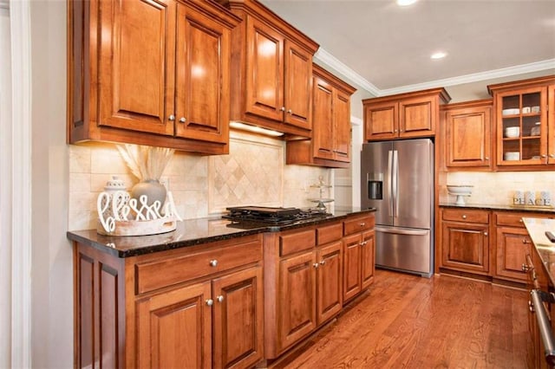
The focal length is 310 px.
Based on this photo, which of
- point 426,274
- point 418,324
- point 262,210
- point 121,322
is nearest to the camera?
point 121,322

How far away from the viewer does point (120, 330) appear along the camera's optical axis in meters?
1.25

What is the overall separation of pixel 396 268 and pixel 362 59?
107 inches

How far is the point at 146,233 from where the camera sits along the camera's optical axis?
1.54 m

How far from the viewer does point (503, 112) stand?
3.84m

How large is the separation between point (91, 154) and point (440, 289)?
365 centimetres

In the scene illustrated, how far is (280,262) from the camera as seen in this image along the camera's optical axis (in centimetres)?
196

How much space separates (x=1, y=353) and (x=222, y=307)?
3.56 feet

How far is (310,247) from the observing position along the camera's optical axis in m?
2.21

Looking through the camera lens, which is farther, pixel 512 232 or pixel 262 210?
pixel 512 232

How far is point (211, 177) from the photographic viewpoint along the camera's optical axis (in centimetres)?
234

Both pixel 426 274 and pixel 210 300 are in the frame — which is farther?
pixel 426 274

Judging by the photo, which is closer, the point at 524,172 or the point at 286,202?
the point at 286,202

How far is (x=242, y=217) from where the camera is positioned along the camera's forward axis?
7.34 ft

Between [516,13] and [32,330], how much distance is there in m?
4.21

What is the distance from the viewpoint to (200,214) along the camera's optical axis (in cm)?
226

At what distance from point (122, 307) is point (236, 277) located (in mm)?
605

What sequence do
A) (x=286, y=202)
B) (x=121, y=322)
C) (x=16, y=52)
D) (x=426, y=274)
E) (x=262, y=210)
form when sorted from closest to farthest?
(x=121, y=322) < (x=16, y=52) < (x=262, y=210) < (x=286, y=202) < (x=426, y=274)

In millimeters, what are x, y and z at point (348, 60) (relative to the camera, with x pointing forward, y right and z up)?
(3768, 864, 1522)

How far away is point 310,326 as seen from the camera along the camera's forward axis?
223 cm

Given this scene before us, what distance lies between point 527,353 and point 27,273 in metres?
3.14

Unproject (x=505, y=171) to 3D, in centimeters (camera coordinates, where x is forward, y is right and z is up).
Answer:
(409, 302, 17)

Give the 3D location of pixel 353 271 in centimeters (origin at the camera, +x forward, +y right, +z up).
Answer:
(283, 70, -80)
